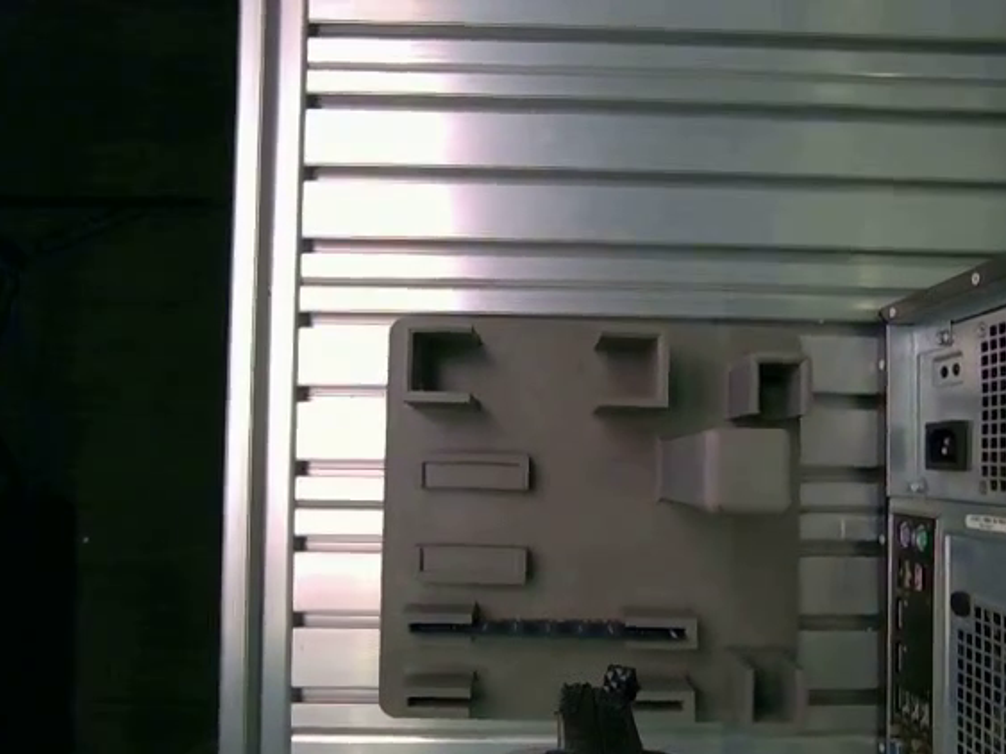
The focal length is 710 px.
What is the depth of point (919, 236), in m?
0.39
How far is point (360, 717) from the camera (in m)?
0.37
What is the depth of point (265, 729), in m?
0.37
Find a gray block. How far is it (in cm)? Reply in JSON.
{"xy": [715, 469], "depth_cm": 23.4}
